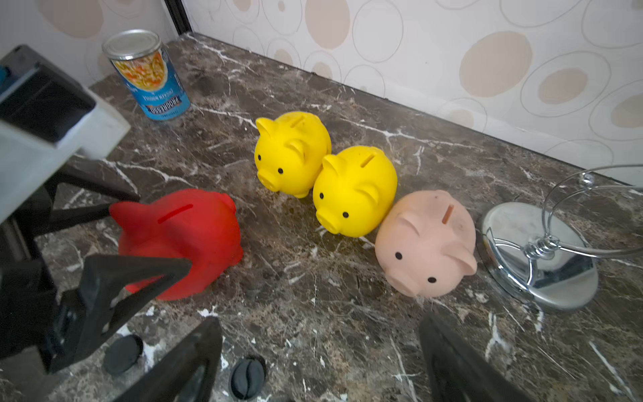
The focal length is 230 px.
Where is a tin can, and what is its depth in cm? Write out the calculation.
Position in the image: (147, 75)
Edge pixels: (128, 87), (169, 60)
Size in the image = sqrt((169 - 128)^2 + (87 - 60)^2) = 49 px
Actual size ≈ 8.0 cm
Distance from the camera = focal length * actual size / size in the image = 230 * 8.0 / 49 = 37.6 cm
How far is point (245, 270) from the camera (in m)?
0.30
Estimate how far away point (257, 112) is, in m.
0.46
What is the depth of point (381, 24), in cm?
44.3
